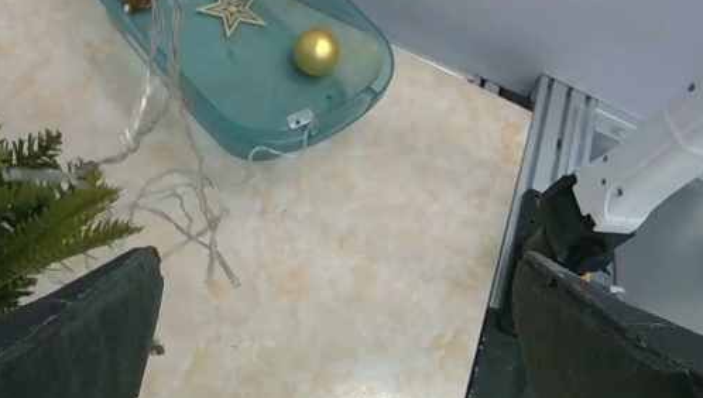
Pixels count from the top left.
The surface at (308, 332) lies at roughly 610 mm from the camera.
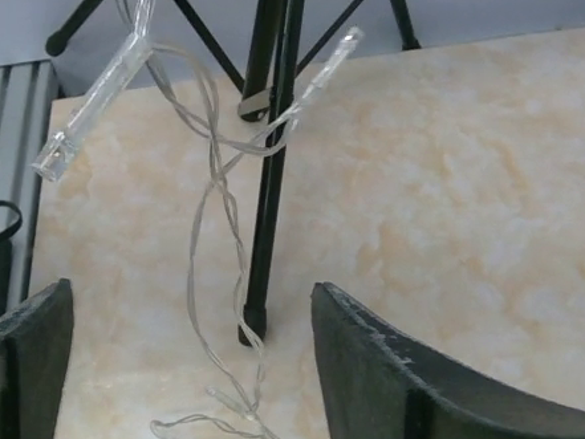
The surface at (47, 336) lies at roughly 115 mm from the camera.
